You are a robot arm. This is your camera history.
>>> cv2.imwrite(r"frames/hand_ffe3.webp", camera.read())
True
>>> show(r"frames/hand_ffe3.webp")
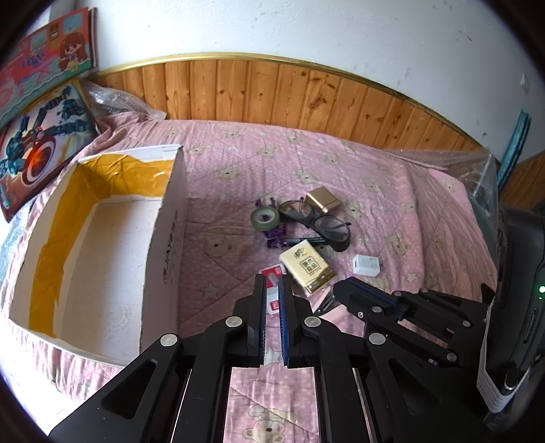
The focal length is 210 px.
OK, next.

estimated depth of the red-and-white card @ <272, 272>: 29.8 cm.
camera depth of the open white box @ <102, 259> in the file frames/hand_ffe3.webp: 28.1 cm.
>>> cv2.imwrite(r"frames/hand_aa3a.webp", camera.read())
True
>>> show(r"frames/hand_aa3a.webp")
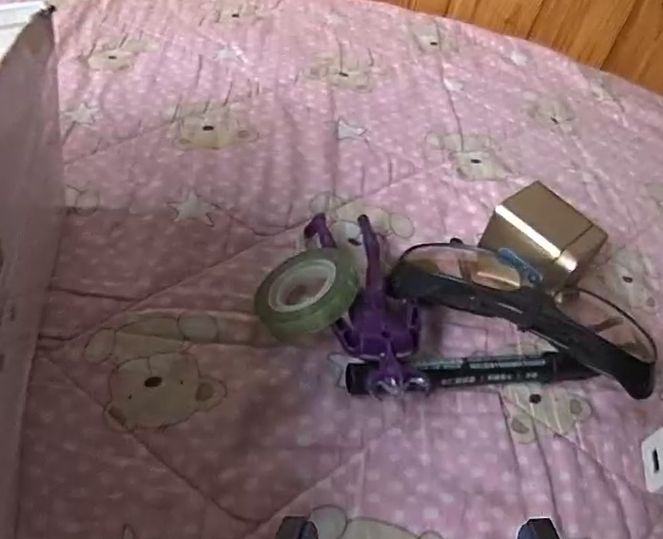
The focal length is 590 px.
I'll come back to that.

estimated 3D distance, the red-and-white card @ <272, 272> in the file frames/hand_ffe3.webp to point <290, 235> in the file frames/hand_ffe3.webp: 7.8 cm.
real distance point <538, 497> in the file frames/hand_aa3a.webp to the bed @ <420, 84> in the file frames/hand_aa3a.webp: 35.1 cm.
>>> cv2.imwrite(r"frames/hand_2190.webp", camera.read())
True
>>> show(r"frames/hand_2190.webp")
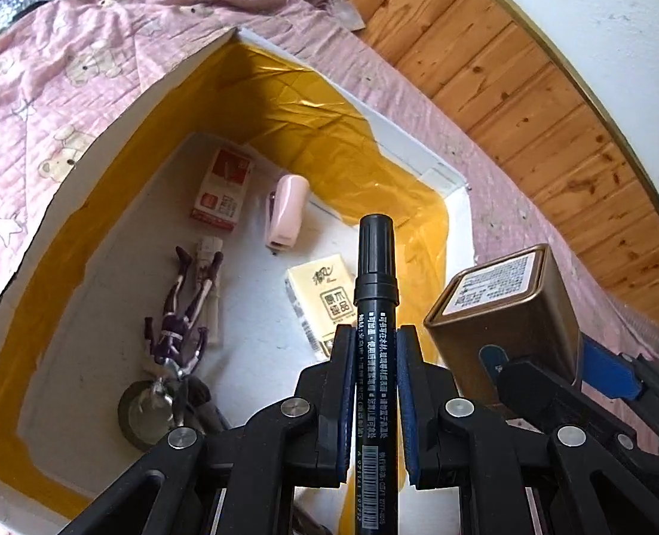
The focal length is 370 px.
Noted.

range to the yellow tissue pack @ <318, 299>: 28.0 cm.
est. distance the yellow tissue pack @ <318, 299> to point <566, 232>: 67.4 cm.
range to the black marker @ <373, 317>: 11.9 cm.
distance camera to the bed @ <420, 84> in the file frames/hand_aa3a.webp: 46.5 cm.
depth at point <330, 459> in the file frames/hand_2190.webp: 6.9 cm.
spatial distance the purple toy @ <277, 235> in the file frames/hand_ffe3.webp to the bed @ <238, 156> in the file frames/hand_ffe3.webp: 24.4 cm.
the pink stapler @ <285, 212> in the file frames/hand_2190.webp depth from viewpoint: 28.7 cm.
